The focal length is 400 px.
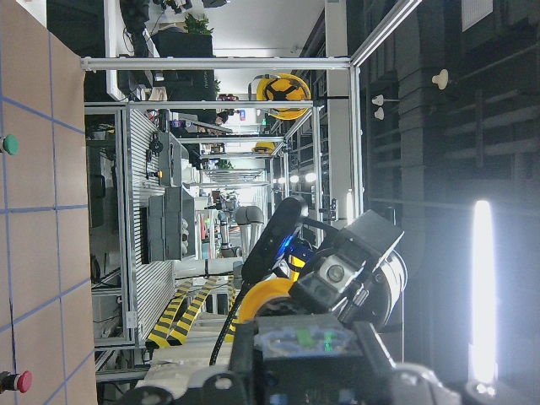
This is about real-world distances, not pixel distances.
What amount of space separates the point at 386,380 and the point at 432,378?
13mm

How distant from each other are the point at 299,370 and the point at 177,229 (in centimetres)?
198.3

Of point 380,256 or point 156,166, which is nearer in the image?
point 380,256

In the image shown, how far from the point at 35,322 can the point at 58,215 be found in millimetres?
279

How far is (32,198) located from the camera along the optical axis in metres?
0.920

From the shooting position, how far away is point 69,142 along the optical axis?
1.122 metres

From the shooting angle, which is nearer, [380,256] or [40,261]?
[380,256]

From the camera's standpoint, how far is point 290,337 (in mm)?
136

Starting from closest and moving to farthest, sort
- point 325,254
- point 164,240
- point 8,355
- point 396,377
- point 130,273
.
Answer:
point 396,377 → point 325,254 → point 8,355 → point 130,273 → point 164,240

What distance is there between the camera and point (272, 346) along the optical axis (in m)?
0.130

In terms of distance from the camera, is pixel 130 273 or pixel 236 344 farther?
pixel 130 273

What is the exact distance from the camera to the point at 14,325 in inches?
32.37

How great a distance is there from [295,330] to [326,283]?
12.0 centimetres

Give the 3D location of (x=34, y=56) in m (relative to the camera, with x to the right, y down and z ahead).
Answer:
(-0.585, -0.351, 0.947)

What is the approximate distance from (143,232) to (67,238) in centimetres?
87.2

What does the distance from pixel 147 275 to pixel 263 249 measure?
1789mm

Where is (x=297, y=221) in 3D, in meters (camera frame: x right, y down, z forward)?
(0.018, 0.018, 0.348)

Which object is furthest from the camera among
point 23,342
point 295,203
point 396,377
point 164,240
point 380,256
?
point 164,240

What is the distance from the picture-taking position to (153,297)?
82.52 inches

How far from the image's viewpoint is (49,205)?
997 mm

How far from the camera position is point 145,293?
6.354ft

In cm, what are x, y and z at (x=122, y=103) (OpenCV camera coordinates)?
(-70.0, -44.7, 179.3)

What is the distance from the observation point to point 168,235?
2.024 meters
